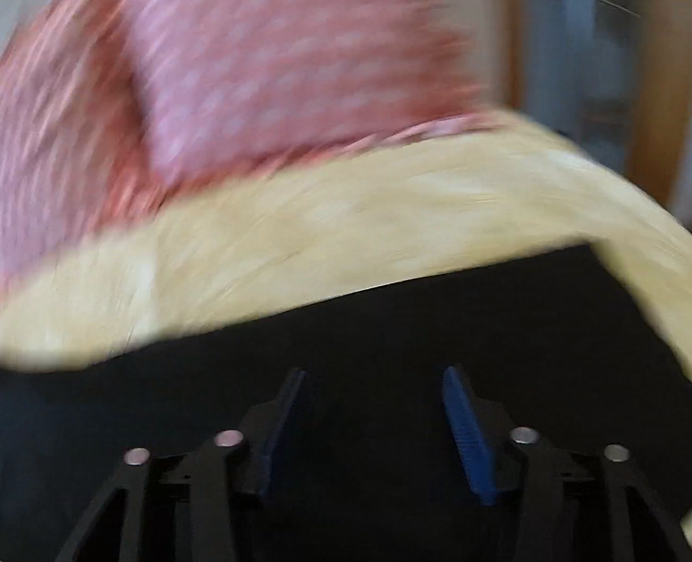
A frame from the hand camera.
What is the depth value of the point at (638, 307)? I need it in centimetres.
14.3
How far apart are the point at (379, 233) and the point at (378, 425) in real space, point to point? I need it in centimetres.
14.3
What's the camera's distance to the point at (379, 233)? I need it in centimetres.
23.8
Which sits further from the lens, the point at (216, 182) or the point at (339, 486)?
point at (216, 182)
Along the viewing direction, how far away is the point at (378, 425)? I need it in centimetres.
13.7
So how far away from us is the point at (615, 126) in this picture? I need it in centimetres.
89.9
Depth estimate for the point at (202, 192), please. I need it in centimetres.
36.2
